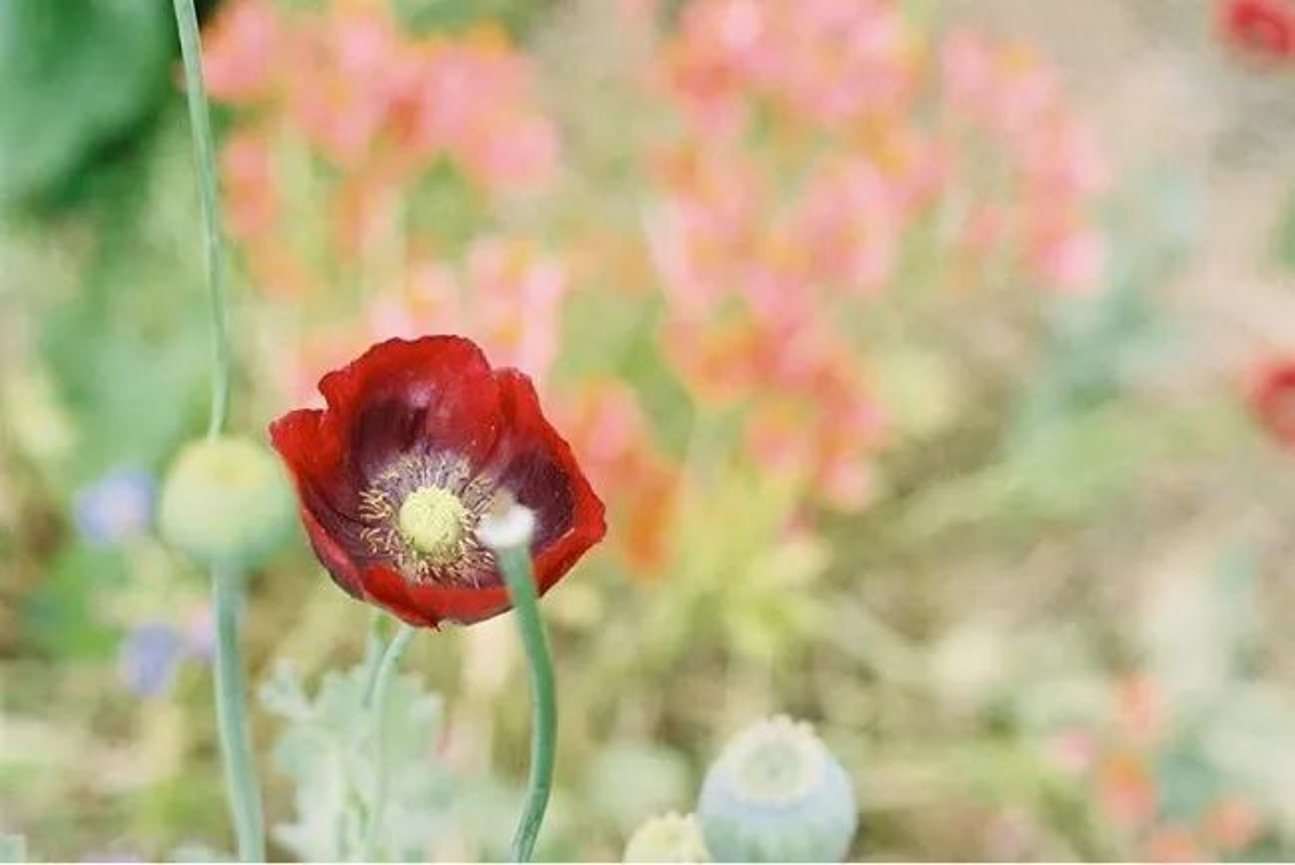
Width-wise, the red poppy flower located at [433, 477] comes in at 8.0 centimetres.
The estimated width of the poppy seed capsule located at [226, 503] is 3.3 centimetres.
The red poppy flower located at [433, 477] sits 80.8 centimetres from the camera.
